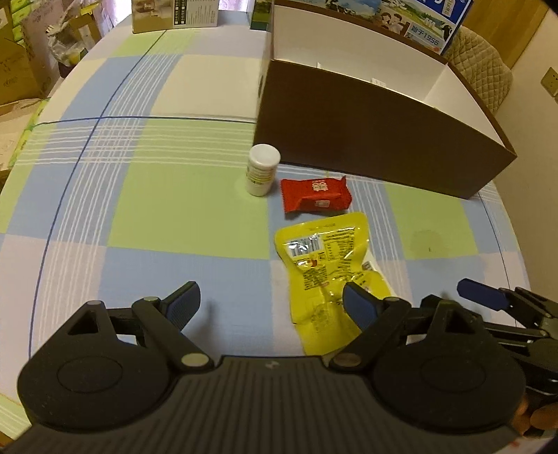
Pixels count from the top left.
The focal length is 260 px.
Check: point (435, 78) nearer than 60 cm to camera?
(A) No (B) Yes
B
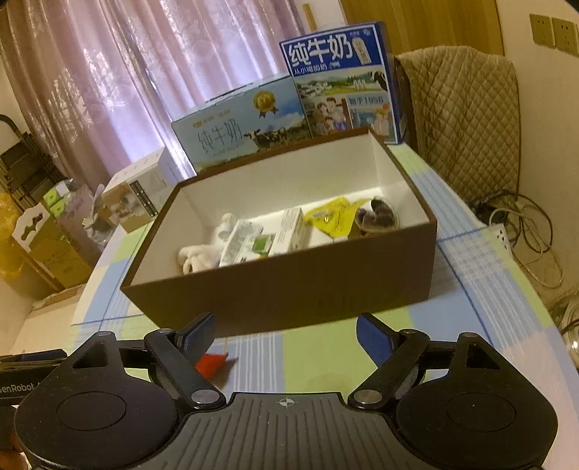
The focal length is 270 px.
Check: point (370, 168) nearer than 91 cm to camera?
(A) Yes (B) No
A
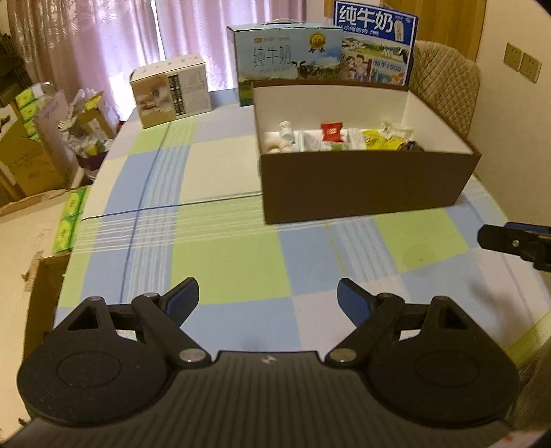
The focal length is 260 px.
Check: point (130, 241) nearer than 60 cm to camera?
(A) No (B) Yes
B
